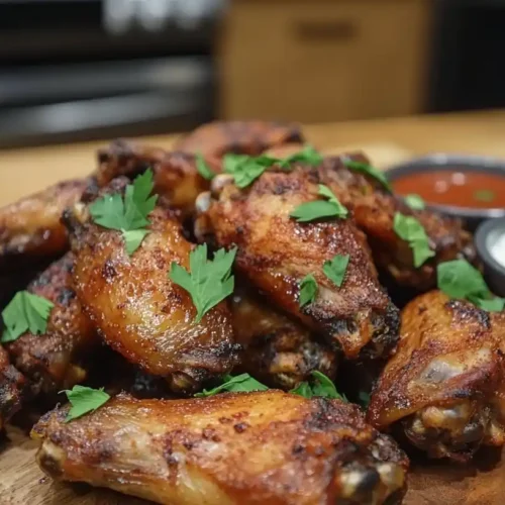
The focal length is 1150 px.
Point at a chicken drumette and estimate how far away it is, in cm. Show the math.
Location: (300, 257)
Endpoints: (213, 180), (393, 343)
Size in pixels = √((393 − 213)² + (343 − 180)²) = 243 px
True size ≈ 8.6 cm
Distance from the camera = focal length × true size / size in pixels = 1150 × 8.6 / 243 = 40.7 cm
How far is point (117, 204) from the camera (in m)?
0.42
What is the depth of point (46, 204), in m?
0.45
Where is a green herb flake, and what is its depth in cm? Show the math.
Location: (127, 211)
Endpoints: (115, 229), (152, 172)
Size in pixels = √((152 − 115)² + (229 − 172)²) = 68 px
True size ≈ 2.5 cm
Distance from the camera = focal length × true size / size in pixels = 1150 × 2.5 / 68 = 42.3 cm
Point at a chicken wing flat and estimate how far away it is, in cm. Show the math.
Location: (148, 301)
Endpoints: (74, 208), (211, 376)
Size in pixels = √((211 − 74)² + (376 − 208)²) = 217 px
True size ≈ 7.4 cm
Distance from the camera = focal length × true size / size in pixels = 1150 × 7.4 / 217 = 39.2 cm
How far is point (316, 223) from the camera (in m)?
0.41
